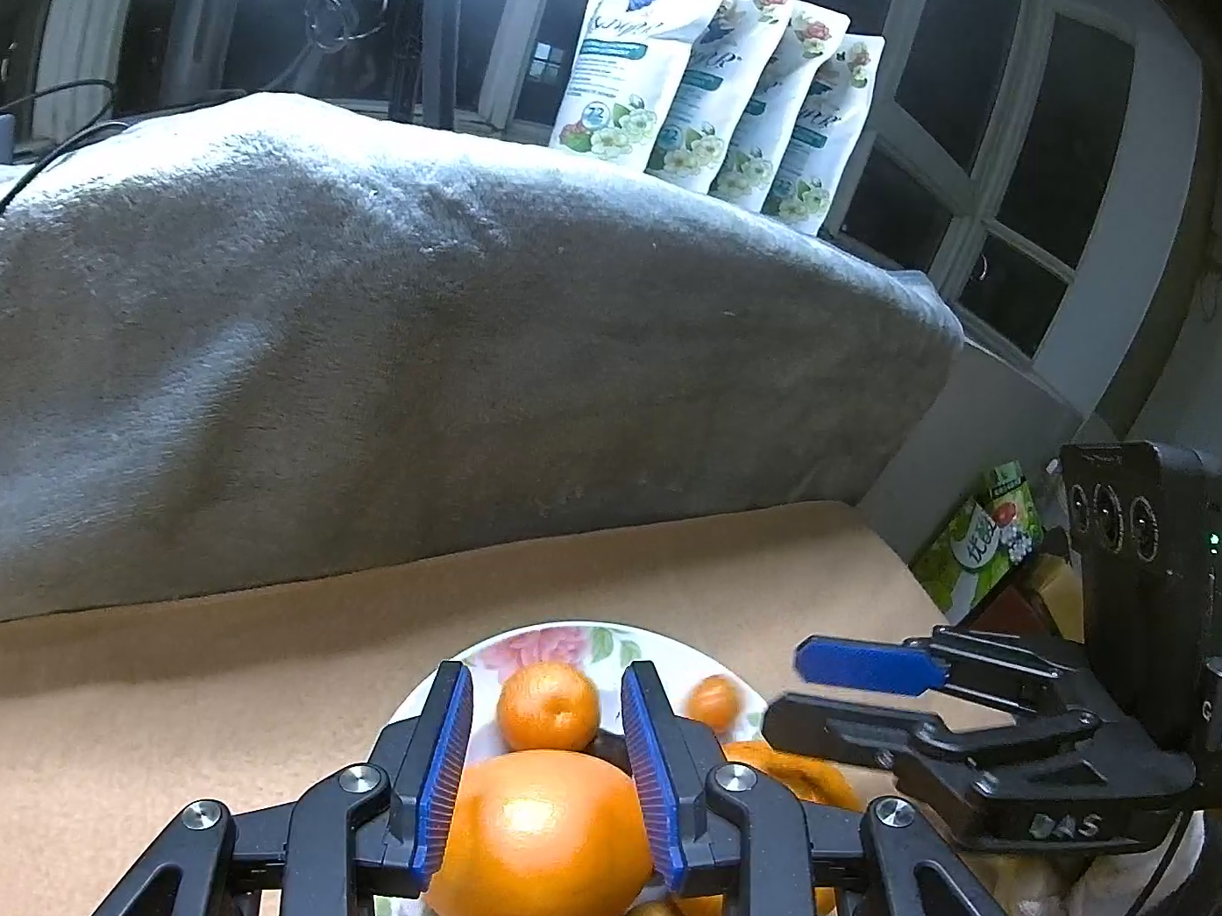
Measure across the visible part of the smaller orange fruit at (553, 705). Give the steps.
Real size ~ 3.6 cm
Edge pixels: (497, 705), (599, 706)
Apparent size = sqrt((599 - 497)**2 + (706 - 705)**2) = 102 px
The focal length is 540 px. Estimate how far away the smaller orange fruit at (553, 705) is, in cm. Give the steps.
Depth = focal length * real size / apparent size = 540 * 3.6 / 102 = 19.1 cm
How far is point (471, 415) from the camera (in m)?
0.193
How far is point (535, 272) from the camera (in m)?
0.164
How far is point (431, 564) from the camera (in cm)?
24.1
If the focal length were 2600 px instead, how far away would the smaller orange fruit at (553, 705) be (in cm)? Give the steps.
Depth = focal length * real size / apparent size = 2600 * 3.6 / 102 = 91.8 cm
